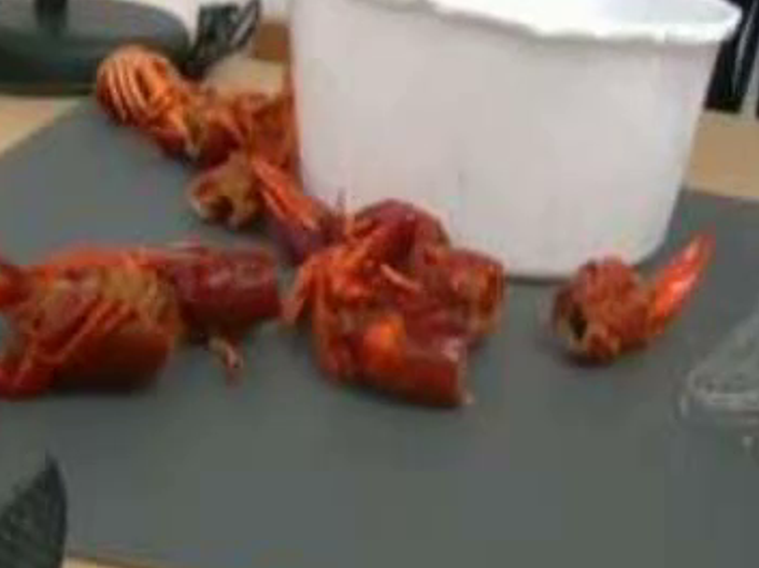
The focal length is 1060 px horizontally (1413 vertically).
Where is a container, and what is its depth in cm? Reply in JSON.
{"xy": [510, 89], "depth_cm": 42.5}
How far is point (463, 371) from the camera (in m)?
0.356
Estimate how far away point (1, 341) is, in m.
0.355
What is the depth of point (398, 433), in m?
0.343
